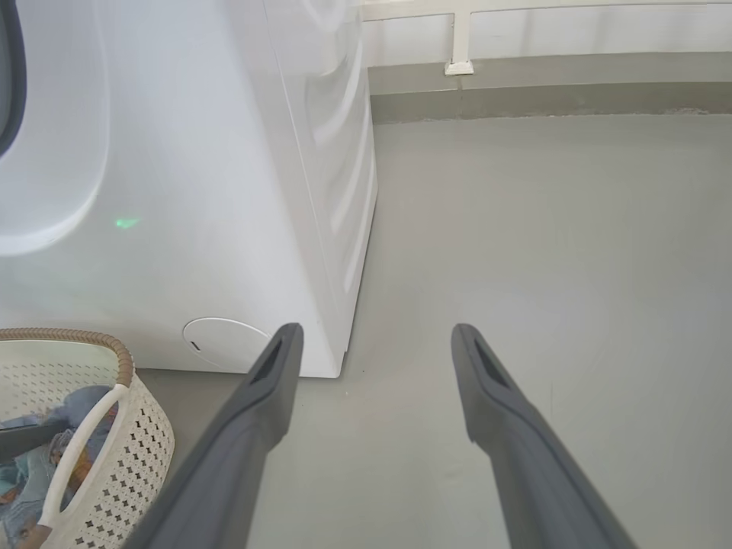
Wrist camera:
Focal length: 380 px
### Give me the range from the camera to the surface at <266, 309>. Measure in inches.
It's 12.8in away.

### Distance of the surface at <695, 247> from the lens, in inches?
It's about 18.9in away.

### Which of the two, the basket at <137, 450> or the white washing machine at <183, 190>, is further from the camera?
The basket is more distant.

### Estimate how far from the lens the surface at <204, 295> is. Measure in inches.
About 12.6in from the camera.

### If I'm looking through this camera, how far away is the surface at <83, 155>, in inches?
About 9.9in.

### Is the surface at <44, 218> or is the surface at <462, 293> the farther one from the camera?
I think the surface at <462, 293>.

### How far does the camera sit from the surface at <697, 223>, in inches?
About 20.1in.

